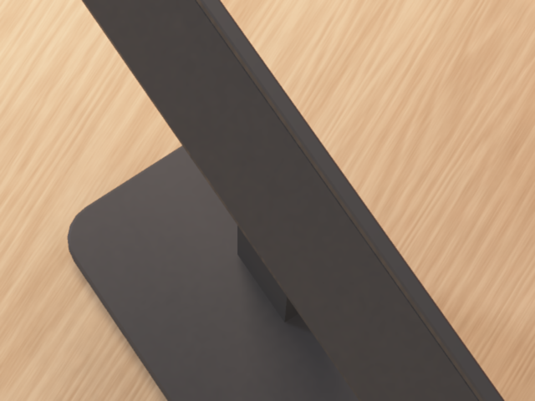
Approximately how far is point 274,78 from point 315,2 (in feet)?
1.652

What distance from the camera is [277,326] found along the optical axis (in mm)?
1527

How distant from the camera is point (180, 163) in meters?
1.556

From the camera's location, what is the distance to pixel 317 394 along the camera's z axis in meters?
1.516

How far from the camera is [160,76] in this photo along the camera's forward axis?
4.395ft

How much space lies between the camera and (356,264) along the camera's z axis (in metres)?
1.141

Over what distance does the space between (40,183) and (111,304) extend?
0.098 metres

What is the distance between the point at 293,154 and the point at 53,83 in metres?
0.487

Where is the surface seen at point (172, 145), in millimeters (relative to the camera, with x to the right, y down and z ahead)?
(-63, -36, 1570)

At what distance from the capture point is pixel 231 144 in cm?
125.7

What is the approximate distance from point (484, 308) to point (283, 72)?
20.9cm

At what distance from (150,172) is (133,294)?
0.083 m

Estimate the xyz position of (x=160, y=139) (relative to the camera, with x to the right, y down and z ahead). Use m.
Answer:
(-0.071, -0.040, 1.571)

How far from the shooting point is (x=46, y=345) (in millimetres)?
1532

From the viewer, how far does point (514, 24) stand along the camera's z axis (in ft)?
5.237

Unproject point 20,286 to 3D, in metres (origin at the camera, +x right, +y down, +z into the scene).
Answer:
(-0.161, 0.057, 1.543)

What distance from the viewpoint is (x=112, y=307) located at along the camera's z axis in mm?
1529

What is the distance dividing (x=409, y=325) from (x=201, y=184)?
45.9 cm
